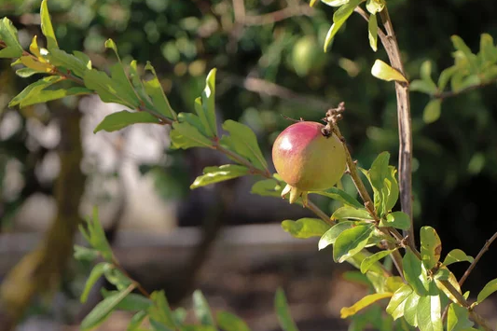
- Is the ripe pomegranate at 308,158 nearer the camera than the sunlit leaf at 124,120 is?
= Yes.
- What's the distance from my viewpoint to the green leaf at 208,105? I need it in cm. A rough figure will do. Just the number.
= 89
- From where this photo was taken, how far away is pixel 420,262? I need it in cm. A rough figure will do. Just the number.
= 78
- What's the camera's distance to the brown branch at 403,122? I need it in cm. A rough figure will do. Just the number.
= 84
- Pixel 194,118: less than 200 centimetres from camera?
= Yes.
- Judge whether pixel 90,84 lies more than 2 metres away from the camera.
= No.
